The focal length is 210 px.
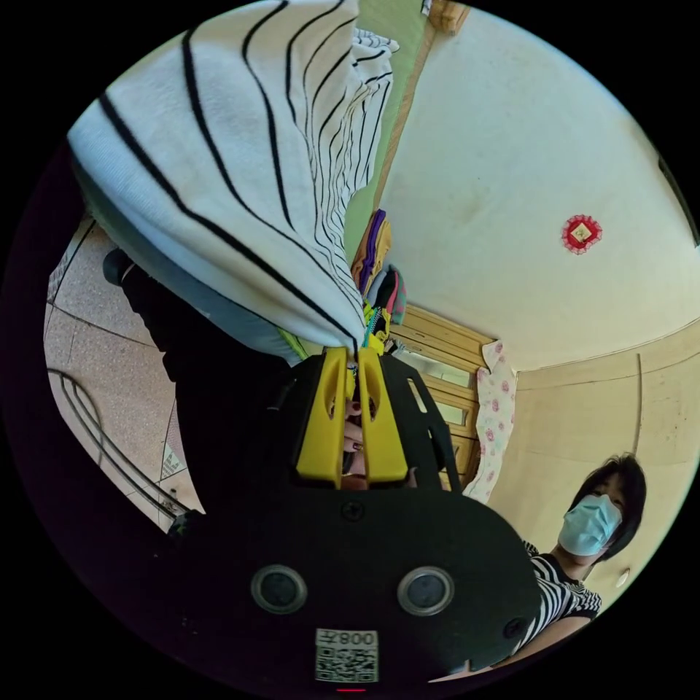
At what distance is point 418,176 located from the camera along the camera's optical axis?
81.9cm

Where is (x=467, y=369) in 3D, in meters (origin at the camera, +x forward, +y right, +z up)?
(1.795, 1.106, -0.118)

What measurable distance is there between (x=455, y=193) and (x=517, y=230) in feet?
1.438

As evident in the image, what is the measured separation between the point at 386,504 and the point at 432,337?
6.318 ft

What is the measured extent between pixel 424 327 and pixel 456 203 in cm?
111.5

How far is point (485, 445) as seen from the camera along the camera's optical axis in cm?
160.0

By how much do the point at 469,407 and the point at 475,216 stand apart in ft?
5.258

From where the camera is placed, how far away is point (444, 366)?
5.956ft

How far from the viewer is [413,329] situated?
5.908ft

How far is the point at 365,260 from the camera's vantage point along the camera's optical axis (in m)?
0.907

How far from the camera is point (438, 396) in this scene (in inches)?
67.84

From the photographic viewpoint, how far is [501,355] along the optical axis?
185.8cm

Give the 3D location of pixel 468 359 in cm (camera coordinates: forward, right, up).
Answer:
(181.5, 113.5, -2.1)

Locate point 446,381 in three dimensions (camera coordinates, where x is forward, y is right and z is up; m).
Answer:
(1.759, 0.867, -0.226)

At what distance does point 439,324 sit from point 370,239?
48.50 inches

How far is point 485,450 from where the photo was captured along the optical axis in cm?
158.7

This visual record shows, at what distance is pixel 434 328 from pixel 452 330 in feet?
0.677

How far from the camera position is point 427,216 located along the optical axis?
1.036 meters
